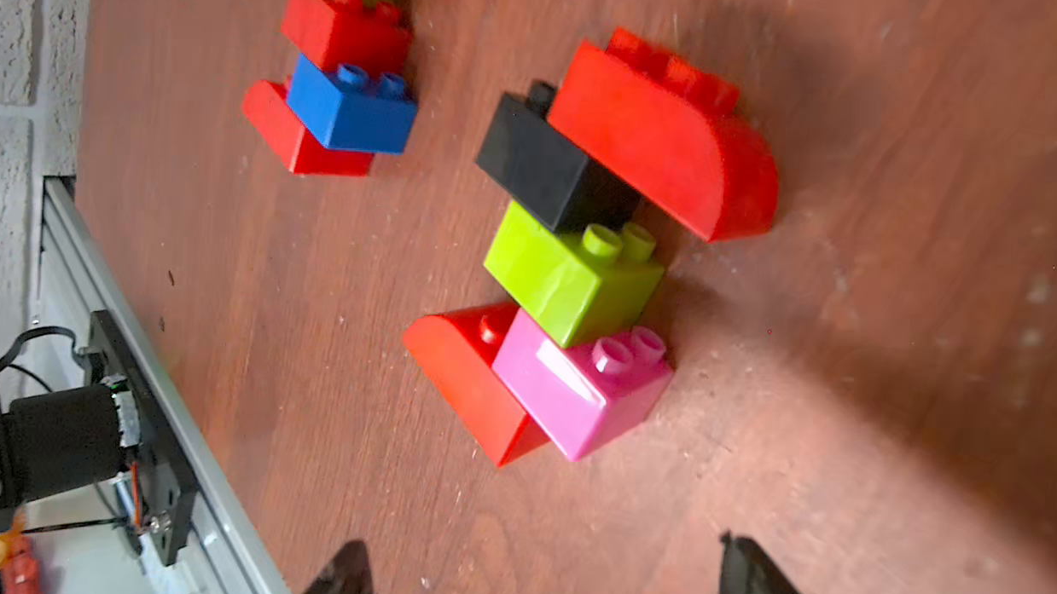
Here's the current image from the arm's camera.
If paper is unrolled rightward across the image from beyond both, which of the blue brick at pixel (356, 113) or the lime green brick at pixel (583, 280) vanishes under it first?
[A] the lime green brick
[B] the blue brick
B
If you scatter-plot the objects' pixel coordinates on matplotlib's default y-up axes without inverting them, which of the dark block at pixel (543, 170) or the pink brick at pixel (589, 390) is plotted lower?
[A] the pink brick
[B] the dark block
B
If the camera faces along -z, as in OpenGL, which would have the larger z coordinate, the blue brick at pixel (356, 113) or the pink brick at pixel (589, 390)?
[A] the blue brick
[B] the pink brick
B
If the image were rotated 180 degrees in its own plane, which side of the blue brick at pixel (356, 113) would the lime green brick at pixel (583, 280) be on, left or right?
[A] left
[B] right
A
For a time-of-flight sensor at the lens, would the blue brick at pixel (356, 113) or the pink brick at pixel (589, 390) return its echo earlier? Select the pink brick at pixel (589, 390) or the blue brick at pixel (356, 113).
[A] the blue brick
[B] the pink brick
B
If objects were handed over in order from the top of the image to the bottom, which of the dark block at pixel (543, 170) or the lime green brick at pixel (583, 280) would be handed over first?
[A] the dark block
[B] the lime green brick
A
